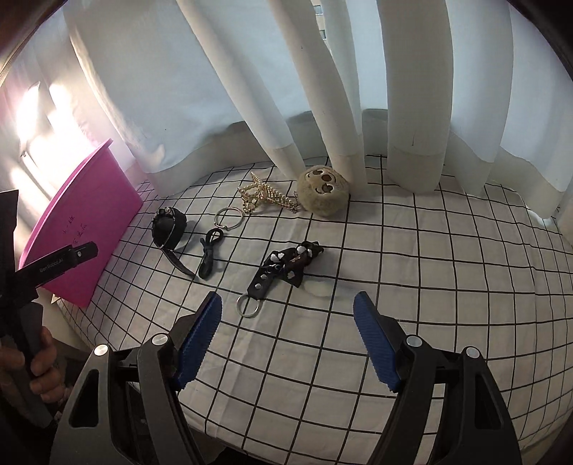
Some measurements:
(1) Which has the larger depth value, pixel [162, 310] or pixel [114, 264]?
[1] pixel [114, 264]
[2] pixel [162, 310]
Solution: [1] pixel [114, 264]
(2) How far is pixel [114, 264] away from pixel [394, 99]?
[1] 55.7 centimeters
[2] 99.5 centimeters
[3] 17.5 centimeters
[4] 31.2 centimeters
Solution: [1] 55.7 centimeters
(3) How far into the scene is pixel [273, 303], counting from the camera?
[1] 23.9 centimeters
[2] 11.1 centimeters
Solution: [1] 23.9 centimeters
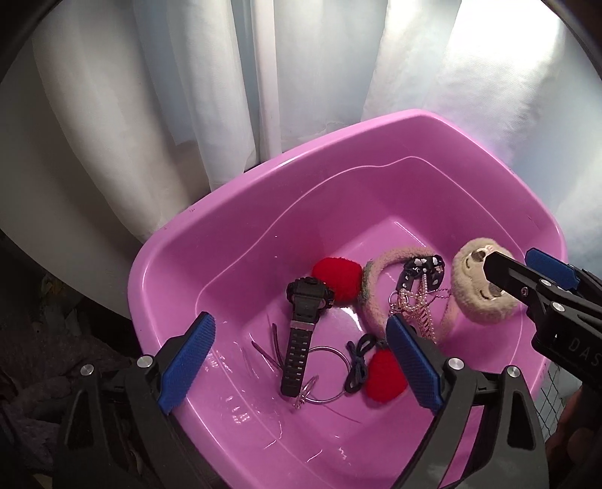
(4) Which has the larger depth value, pixel [298, 79] or pixel [475, 359]?
[1] pixel [475, 359]
[2] pixel [298, 79]
Solution: [2] pixel [298, 79]
(5) How far is pixel [228, 173] away from pixel [475, 359]?
[1] 38.3 centimeters
[2] 22.2 centimeters
[3] 66.0 centimeters
[4] 12.9 centimeters
Solution: [1] 38.3 centimeters
(6) How far into the scene is pixel [482, 343], counting from the camera?
[1] 27.0 centimeters
[2] 17.9 centimeters
Solution: [2] 17.9 centimeters
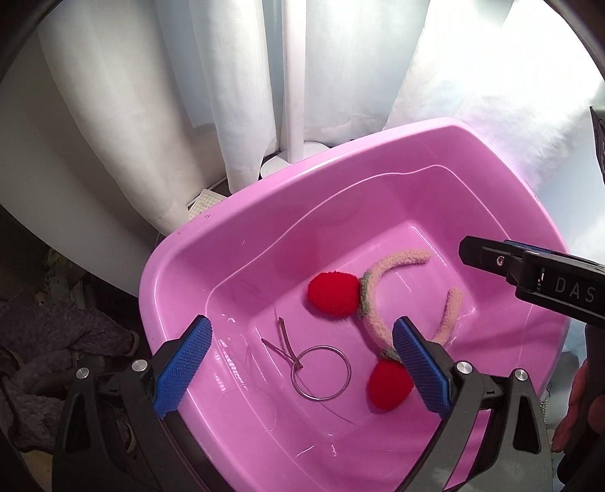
(7) Which has the larger depth value, pixel [174, 133] or pixel [338, 109]?
[1] pixel [174, 133]
[2] pixel [338, 109]
Solution: [2] pixel [338, 109]
(8) How far is pixel [174, 133] away from pixel [466, 308]?
[1] 50.1 centimeters
[2] 24.4 centimeters
Solution: [1] 50.1 centimeters
(9) How far into the scene is pixel [432, 210], counting from the camera?
[1] 11.6 centimeters
[2] 18.7 centimeters
[3] 30.3 centimeters
[4] 49.1 centimeters
Solution: [3] 30.3 centimeters
